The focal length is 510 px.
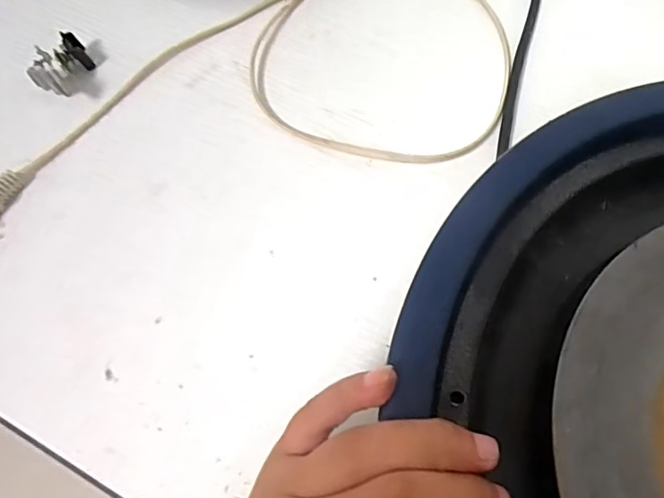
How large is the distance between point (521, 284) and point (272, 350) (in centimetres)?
13.7

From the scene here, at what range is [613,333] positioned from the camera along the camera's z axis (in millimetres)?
181

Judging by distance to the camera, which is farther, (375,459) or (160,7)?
(160,7)

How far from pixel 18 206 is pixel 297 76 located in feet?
0.586

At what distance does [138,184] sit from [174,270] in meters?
0.062

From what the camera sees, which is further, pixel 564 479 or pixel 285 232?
pixel 285 232

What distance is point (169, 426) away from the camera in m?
0.275

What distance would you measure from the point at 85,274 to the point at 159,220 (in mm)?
47

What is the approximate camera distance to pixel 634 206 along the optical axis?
221mm

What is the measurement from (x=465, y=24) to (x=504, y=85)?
2.41 inches

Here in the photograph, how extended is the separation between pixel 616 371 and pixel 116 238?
265 mm

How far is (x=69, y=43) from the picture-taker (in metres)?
0.356

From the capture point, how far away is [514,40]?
318mm

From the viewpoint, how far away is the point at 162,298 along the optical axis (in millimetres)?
300

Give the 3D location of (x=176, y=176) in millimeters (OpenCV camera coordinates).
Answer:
(-90, -45, 325)

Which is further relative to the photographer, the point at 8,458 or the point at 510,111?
the point at 8,458

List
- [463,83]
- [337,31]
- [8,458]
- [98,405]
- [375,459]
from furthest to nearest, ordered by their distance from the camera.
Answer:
[8,458] > [337,31] > [463,83] > [98,405] > [375,459]

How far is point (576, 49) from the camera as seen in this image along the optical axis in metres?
0.316

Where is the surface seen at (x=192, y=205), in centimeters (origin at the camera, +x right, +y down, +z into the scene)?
(-7.8, -2.7, 31.7)

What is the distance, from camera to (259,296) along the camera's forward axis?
29.2cm

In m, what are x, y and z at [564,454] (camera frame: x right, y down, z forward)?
(0.080, 0.070, 0.171)

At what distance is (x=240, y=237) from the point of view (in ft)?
1.003

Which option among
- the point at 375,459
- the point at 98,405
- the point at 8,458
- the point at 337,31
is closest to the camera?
the point at 375,459
